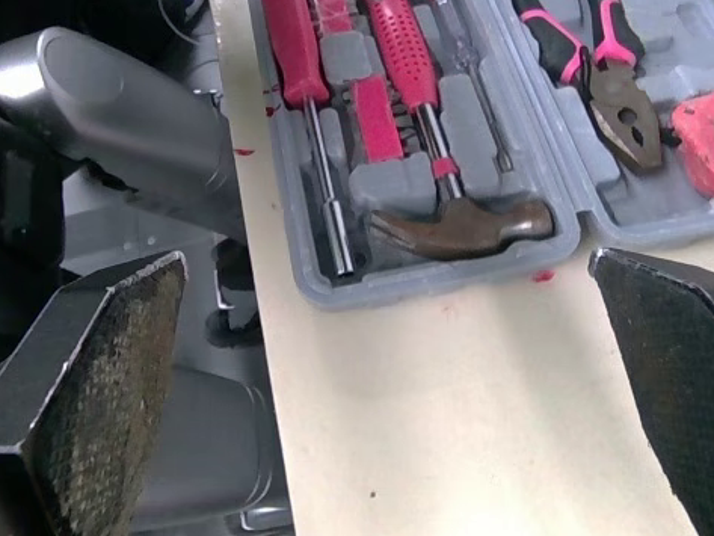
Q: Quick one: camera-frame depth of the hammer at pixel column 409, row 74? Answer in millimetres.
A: roughly 276 mm
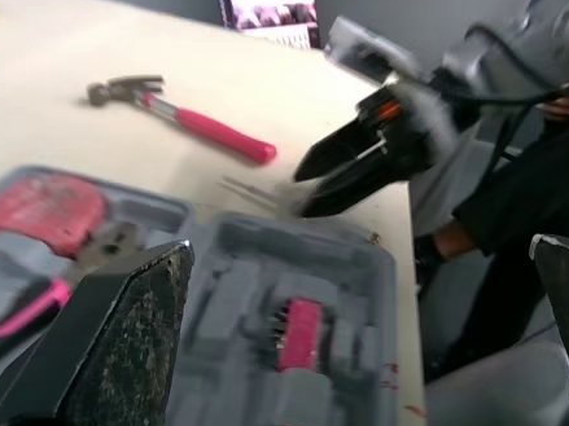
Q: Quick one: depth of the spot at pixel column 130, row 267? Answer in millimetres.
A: roughly 80 mm
